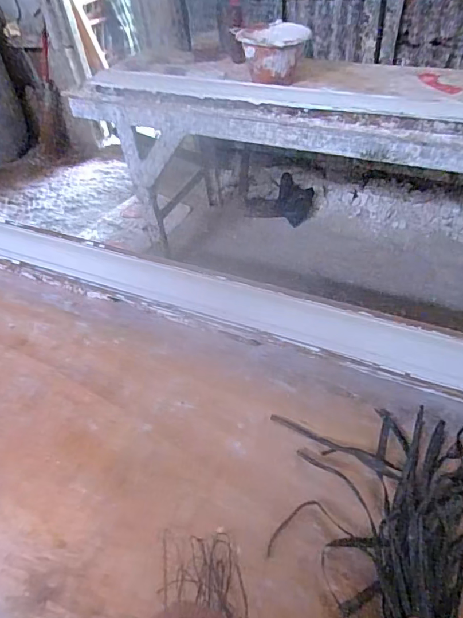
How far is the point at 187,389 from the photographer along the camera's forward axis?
0.713 m

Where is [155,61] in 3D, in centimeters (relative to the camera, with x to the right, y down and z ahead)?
(-34.2, -111.6, 202.9)

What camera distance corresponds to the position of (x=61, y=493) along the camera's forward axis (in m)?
0.615

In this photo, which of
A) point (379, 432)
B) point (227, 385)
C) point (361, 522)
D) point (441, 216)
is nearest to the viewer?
point (361, 522)

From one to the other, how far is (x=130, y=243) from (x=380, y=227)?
136.9 centimetres

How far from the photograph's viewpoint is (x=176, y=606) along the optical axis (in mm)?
499

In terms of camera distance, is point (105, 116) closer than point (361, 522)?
No

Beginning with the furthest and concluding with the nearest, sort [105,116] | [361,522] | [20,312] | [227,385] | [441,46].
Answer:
[441,46] → [105,116] → [20,312] → [227,385] → [361,522]

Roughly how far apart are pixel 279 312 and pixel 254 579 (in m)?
0.402

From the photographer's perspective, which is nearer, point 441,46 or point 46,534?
point 46,534

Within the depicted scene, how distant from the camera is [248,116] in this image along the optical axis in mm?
1520

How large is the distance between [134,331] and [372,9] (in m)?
2.150

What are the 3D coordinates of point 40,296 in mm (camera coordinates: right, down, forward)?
(-389, -26, 919)

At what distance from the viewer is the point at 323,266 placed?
229.1 centimetres

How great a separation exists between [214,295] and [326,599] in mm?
494

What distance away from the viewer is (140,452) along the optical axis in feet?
2.118

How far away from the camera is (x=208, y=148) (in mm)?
2538

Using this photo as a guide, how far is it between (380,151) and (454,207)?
1273 mm

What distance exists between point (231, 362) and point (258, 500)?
229 millimetres

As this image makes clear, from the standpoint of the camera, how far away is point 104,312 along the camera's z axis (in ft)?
2.802

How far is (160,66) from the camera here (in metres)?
2.012

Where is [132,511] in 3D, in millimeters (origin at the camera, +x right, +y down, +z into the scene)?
(-130, 264, 587)

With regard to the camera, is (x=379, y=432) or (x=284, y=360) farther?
(x=284, y=360)
